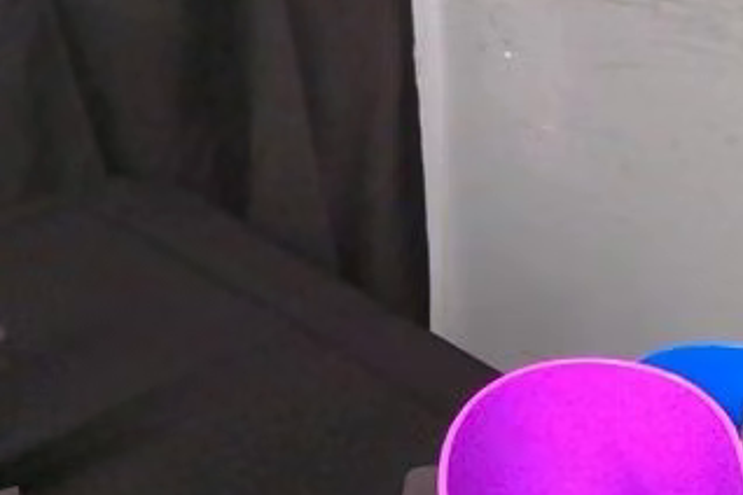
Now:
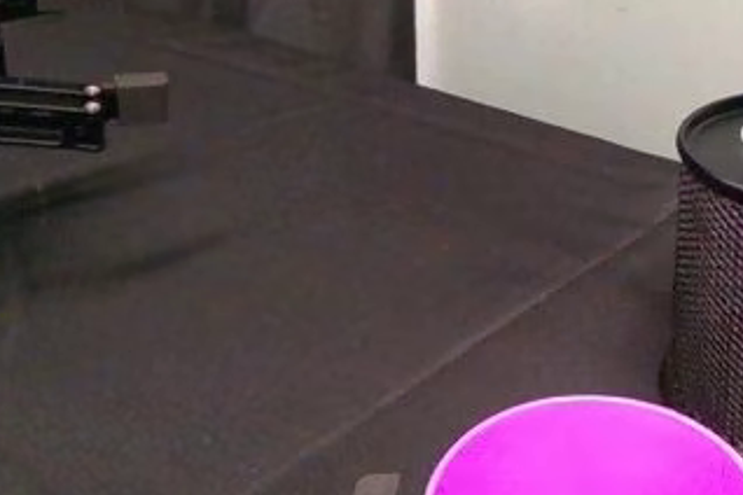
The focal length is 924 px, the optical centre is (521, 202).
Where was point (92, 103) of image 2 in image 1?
out of view
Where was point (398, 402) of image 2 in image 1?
out of view
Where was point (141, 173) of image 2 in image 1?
[73, 454]
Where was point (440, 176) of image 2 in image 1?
[374, 469]
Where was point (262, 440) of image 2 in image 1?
out of view
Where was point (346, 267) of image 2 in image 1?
out of view
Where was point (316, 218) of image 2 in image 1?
out of view
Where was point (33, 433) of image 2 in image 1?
out of view
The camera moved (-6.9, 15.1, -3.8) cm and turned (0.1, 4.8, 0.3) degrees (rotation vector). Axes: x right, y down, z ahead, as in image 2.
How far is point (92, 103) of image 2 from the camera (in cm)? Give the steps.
Same point in image 1: out of view, so can't triangulate
Depth ≈ 32.3 cm
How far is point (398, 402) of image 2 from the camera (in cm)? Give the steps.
Same point in image 1: out of view, so can't triangulate
Depth ≈ 32.2 cm
